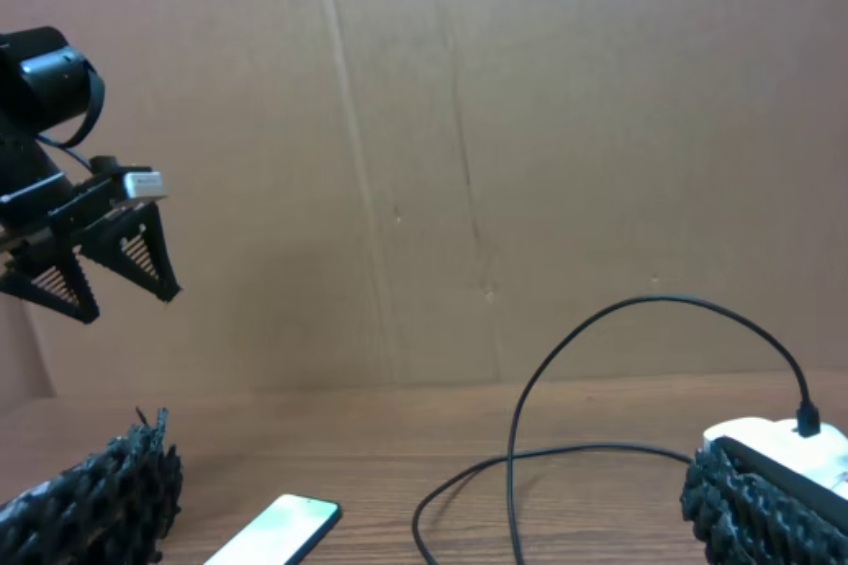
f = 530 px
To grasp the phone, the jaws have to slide left.
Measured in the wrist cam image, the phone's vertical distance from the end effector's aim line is 32 centimeters down.
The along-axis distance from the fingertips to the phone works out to 24 centimeters.
